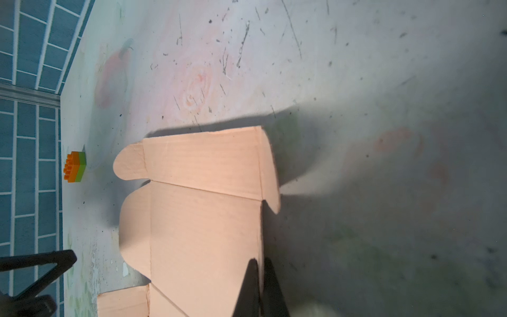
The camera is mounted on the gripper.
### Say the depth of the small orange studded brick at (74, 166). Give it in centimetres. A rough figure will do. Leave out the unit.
35

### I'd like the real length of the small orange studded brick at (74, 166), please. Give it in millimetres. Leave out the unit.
69

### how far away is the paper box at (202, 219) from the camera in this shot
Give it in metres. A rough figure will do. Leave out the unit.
0.13

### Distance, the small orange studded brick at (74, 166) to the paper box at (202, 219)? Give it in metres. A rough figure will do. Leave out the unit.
0.39

